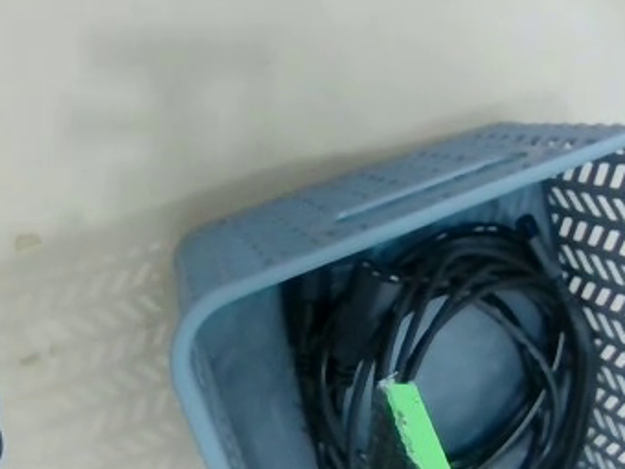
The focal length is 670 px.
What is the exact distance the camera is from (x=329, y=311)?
31.7cm

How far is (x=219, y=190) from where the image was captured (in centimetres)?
31.2

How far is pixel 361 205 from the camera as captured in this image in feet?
0.809

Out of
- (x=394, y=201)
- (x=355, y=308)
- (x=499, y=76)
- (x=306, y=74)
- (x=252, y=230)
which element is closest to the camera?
(x=394, y=201)

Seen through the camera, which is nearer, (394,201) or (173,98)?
(394,201)

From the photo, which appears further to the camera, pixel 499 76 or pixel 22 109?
pixel 499 76

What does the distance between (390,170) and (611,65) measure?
16.7cm

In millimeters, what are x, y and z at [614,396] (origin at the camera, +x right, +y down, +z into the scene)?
(174, 92, 350)

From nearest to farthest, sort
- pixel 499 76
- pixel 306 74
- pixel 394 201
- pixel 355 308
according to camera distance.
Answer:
pixel 394 201 → pixel 355 308 → pixel 306 74 → pixel 499 76

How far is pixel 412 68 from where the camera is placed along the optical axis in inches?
12.82

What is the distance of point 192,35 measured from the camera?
29.3 centimetres

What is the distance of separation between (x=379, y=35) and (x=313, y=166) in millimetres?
72

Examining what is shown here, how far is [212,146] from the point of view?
1.005 feet

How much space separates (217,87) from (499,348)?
0.695 feet

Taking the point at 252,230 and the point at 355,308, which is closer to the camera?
the point at 252,230

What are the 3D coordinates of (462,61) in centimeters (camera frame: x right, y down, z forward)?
(7.8, -8.8, 33.2)

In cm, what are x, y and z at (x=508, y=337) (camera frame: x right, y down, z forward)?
(11.2, 5.9, 37.0)

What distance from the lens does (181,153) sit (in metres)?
0.303

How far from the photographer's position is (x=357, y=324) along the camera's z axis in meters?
0.284

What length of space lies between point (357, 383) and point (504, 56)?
0.185m

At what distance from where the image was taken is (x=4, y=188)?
0.283 metres

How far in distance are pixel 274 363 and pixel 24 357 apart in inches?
4.90
